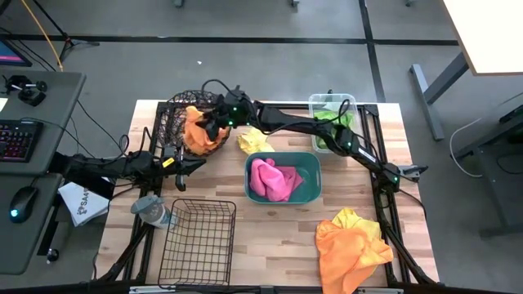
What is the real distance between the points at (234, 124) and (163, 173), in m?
0.286
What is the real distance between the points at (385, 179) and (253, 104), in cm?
52.3
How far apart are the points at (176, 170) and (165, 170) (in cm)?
3.4
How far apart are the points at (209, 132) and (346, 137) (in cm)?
42.3
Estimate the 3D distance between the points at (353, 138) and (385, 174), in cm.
20.1
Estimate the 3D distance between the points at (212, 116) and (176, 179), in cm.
25.0
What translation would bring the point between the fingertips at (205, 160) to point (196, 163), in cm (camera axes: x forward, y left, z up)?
-1.7, 2.7, -1.0
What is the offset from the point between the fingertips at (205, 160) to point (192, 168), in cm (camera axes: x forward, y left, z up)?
-0.4, 4.4, -2.8
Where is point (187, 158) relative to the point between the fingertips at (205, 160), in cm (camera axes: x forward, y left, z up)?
-1.5, 5.7, 0.6
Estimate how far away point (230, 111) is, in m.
0.852
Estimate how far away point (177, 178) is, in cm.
82.1
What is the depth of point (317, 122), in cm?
77.7
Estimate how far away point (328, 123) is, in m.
0.769
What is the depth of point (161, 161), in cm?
86.5
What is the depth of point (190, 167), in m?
0.887
